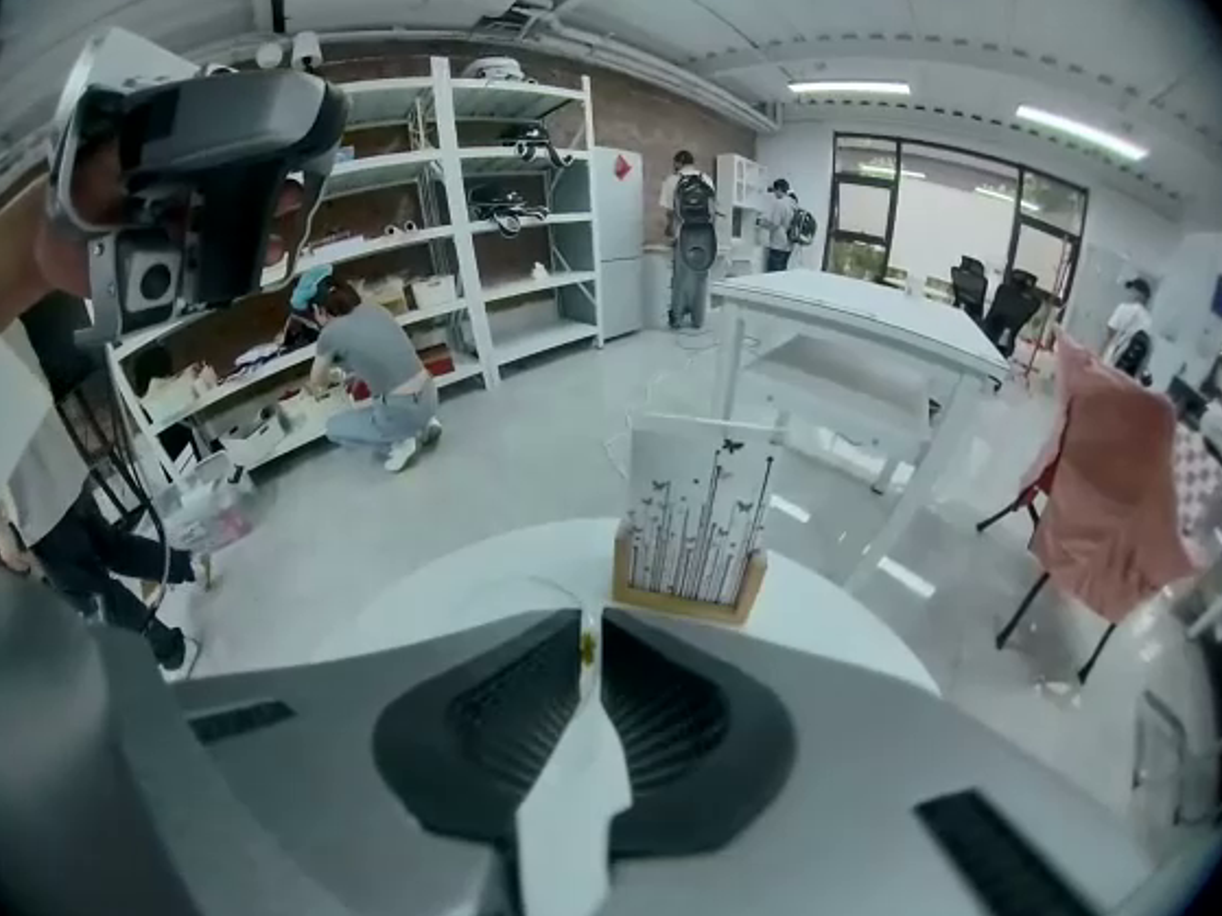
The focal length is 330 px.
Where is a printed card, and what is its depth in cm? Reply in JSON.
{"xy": [696, 514], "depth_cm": 20.3}
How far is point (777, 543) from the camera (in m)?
0.963
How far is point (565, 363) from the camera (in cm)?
227.1
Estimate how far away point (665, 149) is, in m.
2.628
